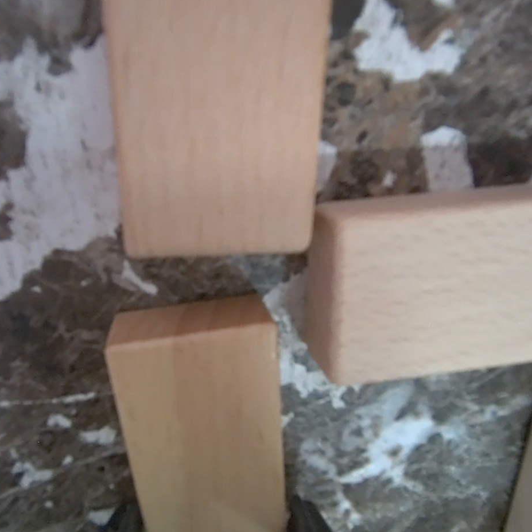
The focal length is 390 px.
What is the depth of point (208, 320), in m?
0.069
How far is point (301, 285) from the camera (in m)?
0.077
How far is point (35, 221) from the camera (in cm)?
6.8
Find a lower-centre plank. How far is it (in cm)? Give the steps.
Position in the image: (196, 413)
Edge pixels: (132, 478), (284, 470)
Apparent size = √((284 − 132)² + (478 − 470)²) = 152 px
True size ≈ 3.0 cm
Distance from the camera = focal length × true size ÷ apparent size = 390 × 3.0 ÷ 152 = 7.7 cm
